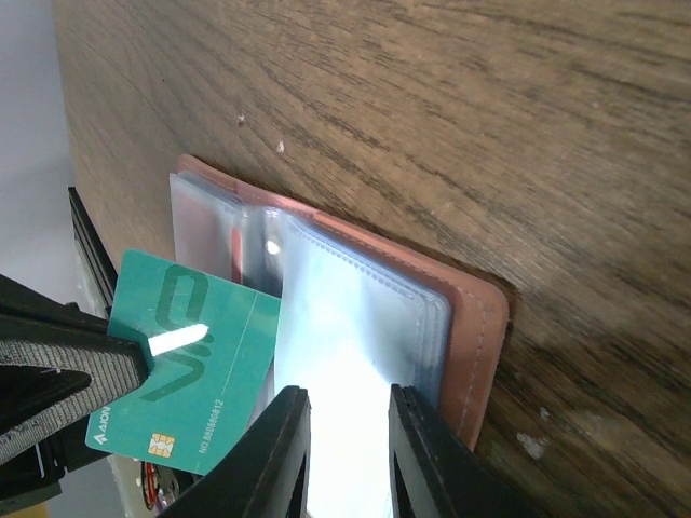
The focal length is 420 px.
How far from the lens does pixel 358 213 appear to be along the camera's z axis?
105 millimetres

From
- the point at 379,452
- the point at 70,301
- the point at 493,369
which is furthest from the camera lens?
the point at 70,301

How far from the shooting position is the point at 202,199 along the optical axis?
0.150m

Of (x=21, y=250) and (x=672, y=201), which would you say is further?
(x=21, y=250)

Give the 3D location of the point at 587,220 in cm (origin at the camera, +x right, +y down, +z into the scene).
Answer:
(3.8, -0.6, 6.4)

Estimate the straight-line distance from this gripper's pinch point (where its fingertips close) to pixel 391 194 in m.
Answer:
0.050

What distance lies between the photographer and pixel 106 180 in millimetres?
330

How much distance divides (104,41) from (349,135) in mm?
238

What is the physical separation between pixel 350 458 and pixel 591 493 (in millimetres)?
65

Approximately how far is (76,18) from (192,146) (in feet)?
0.721

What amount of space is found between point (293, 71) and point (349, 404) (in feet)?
0.303

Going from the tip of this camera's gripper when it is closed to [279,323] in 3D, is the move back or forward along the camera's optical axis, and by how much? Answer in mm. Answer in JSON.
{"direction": "forward", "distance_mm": 42}

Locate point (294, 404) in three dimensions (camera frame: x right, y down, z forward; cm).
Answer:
(-1.0, 2.9, 8.3)

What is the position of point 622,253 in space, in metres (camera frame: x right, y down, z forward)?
(0.041, -0.001, 0.062)

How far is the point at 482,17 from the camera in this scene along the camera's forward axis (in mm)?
71

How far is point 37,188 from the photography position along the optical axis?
506mm

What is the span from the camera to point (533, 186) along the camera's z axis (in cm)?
7.0

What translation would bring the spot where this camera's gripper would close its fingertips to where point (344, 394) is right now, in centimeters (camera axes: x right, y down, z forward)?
(-0.1, 0.3, 2.1)

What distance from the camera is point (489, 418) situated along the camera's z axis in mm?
86

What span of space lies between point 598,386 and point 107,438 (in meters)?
0.162

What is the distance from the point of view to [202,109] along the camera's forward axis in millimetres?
166

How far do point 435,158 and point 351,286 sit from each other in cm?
3.8

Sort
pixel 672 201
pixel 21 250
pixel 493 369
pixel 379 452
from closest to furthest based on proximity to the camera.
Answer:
pixel 672 201
pixel 493 369
pixel 379 452
pixel 21 250

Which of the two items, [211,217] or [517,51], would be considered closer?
[517,51]

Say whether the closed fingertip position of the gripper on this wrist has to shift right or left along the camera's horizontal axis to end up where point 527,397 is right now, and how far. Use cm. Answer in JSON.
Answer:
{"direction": "right", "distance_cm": 3.3}

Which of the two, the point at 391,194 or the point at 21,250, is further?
the point at 21,250

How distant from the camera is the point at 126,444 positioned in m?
0.155
